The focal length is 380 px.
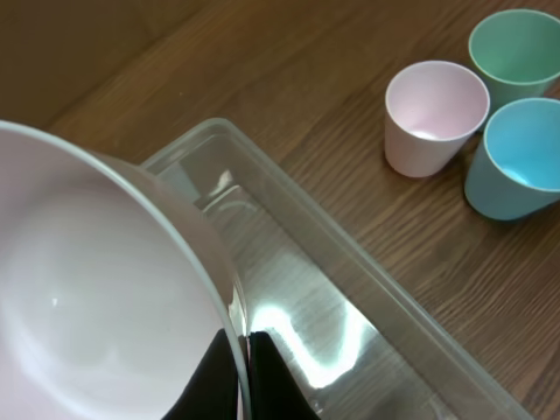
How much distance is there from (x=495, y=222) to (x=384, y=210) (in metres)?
0.093

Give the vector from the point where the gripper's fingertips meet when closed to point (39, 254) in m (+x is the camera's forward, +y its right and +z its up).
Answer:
(0.019, -0.067, 0.020)

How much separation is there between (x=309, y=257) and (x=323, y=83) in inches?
7.95

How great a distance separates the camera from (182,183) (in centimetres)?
34.2

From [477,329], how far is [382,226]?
0.111 m

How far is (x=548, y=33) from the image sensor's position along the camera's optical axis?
33.0 cm

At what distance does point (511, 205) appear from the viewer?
310 millimetres

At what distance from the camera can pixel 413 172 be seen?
36.3 centimetres

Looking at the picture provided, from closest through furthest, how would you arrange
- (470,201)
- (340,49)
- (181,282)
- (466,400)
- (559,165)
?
(181,282) → (466,400) → (559,165) → (470,201) → (340,49)

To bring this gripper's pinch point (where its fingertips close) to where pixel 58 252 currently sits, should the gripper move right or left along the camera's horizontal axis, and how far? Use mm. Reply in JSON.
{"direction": "left", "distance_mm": 61}

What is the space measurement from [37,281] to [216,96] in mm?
365

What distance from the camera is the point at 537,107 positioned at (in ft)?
0.980

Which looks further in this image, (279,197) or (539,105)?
(279,197)

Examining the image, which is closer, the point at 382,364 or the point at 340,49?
the point at 382,364

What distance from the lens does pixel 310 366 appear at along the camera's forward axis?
31.9cm

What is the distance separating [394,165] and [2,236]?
1.079 ft

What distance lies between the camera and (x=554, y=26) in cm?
32.4

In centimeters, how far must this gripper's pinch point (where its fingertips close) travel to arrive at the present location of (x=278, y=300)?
25.3

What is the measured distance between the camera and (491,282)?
0.330 m

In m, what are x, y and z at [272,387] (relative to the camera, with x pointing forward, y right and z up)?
(0.064, -0.001, -0.030)

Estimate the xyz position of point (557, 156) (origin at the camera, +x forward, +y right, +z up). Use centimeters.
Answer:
(31.7, 21.7, 4.2)

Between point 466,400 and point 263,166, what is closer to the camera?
point 466,400

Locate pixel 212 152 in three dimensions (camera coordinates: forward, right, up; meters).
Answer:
(0.331, -0.060, 0.051)

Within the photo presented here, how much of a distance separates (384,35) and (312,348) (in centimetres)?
35.4

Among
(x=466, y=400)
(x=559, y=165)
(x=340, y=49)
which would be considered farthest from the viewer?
(x=340, y=49)

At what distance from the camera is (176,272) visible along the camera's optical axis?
0.113 metres

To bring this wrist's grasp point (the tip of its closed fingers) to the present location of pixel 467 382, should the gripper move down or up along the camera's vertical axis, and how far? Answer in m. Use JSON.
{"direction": "down", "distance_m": 0.091}
